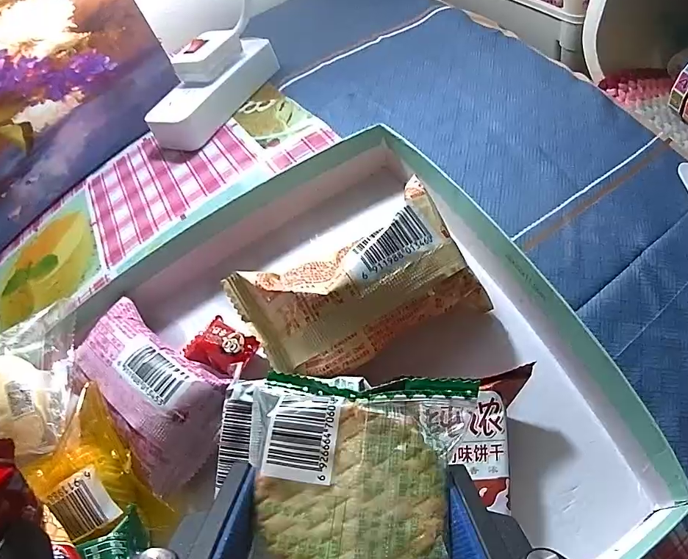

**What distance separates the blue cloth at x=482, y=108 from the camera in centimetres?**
27.5

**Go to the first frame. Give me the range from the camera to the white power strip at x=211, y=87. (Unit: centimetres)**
30.8

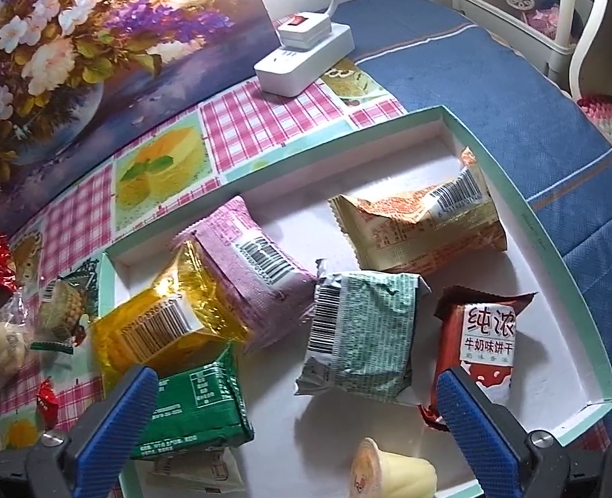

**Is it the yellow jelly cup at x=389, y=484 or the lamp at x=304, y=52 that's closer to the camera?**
yellow jelly cup

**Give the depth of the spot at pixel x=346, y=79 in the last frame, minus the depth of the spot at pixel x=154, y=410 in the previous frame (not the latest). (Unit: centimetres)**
13.9

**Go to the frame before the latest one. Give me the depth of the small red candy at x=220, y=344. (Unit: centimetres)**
19.9

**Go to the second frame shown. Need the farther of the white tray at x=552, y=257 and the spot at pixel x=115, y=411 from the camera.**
white tray at x=552, y=257

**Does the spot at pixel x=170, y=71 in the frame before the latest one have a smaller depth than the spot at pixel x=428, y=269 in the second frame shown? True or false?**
False.

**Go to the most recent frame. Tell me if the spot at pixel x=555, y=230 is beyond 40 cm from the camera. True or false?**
False.

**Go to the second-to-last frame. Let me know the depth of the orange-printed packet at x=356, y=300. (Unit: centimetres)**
16.7

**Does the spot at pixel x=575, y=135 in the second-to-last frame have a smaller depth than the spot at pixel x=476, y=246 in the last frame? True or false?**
False.

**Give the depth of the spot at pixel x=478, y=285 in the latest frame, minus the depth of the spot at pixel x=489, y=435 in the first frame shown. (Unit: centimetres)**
4.2

